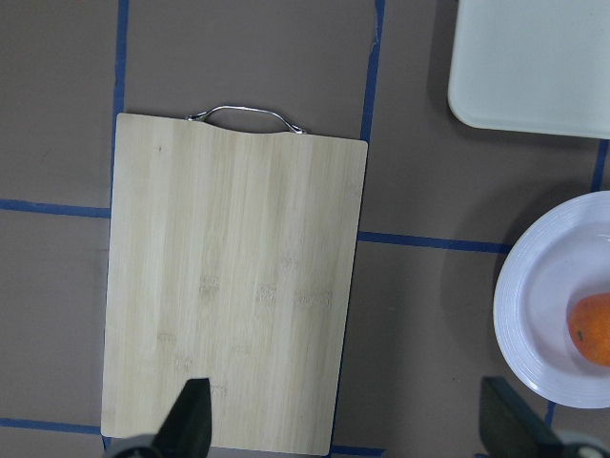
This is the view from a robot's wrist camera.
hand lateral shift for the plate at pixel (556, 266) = Right 0.238 meters
